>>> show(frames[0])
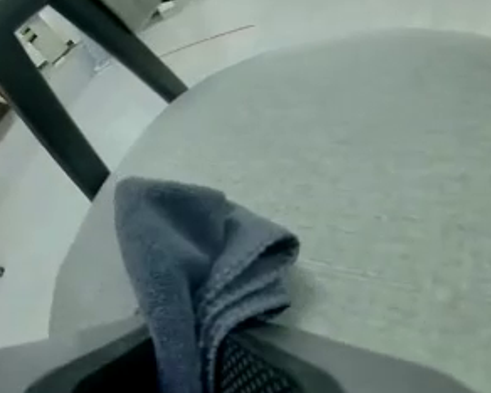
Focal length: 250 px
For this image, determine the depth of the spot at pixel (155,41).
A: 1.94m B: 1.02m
A
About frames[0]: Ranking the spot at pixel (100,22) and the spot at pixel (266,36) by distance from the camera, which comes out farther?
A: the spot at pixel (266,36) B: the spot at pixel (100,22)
A
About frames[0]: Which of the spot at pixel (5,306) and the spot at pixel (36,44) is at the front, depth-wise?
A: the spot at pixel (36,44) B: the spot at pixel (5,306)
B
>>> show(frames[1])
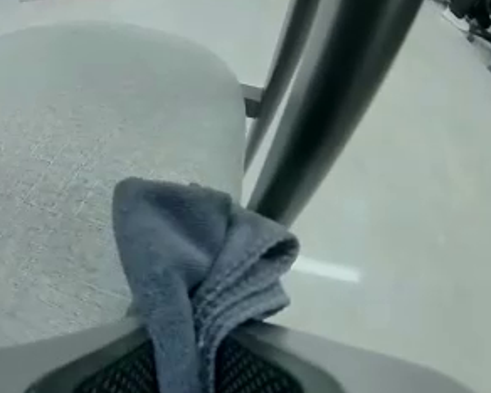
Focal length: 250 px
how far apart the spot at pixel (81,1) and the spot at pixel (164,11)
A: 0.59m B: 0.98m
A
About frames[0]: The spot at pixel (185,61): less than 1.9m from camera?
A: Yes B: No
A
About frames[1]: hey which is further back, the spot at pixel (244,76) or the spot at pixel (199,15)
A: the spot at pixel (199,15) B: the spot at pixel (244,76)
A
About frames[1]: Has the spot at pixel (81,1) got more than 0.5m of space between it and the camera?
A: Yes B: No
A
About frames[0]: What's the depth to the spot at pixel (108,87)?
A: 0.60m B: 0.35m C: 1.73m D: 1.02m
C
